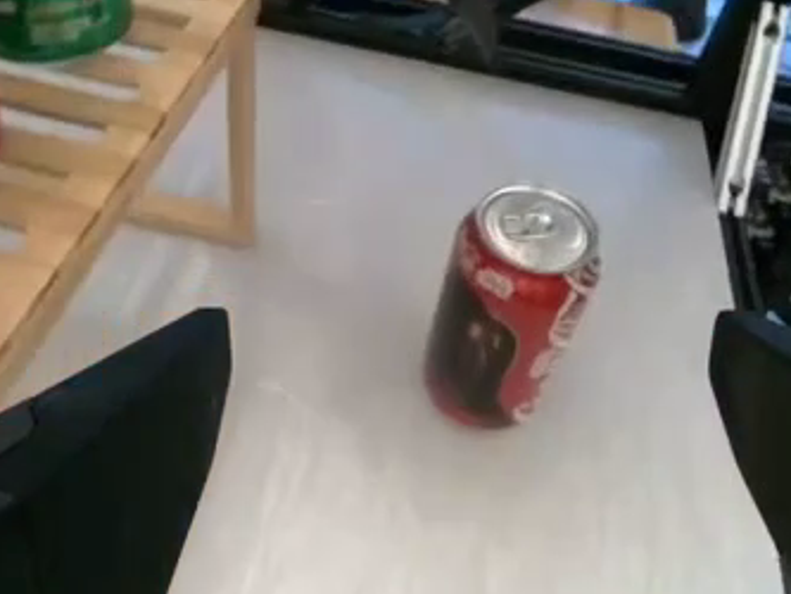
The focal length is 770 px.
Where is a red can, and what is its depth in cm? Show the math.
Location: (514, 307)
Edges: (442, 289), (575, 325)
Apparent span = sqrt((575 - 442)**2 + (325 - 289)**2) = 138 px
Actual span ~ 6.1 cm
Distance from the camera = focal length * actual span / apparent span = 770 * 6.1 / 138 = 34.0 cm
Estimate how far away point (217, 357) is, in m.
0.102
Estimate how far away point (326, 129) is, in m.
0.559
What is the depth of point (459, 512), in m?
0.361
